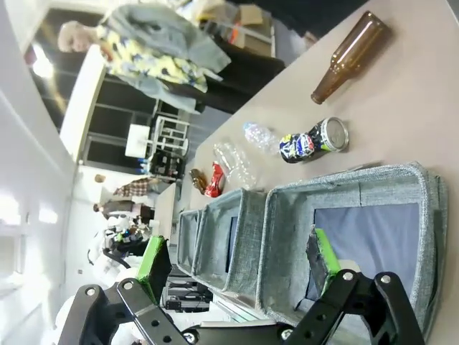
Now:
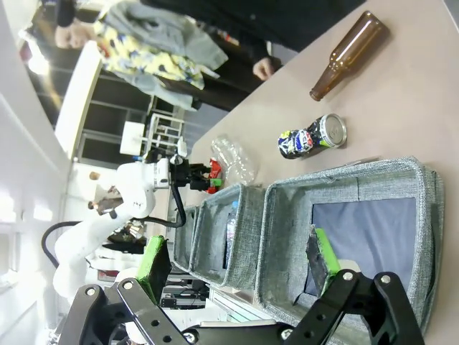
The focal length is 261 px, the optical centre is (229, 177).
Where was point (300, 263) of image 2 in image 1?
[302, 268]
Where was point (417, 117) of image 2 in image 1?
[420, 120]
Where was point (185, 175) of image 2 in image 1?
moved
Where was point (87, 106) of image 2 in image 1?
[92, 109]
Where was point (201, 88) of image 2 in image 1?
[204, 91]
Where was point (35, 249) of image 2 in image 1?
[40, 252]
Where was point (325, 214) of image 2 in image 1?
[327, 220]
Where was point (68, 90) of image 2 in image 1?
[73, 94]
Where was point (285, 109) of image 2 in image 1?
[287, 112]
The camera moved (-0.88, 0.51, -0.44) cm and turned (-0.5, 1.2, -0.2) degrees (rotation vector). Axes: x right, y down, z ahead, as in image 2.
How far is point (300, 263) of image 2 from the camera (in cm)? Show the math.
Same point in image 1: (302, 268)
Lens distortion: too large to triangulate
Depth ≈ 44.1 cm
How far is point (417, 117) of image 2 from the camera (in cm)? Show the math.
Same point in image 1: (420, 120)
Lens distortion: too large to triangulate
Depth ≈ 28.0 cm
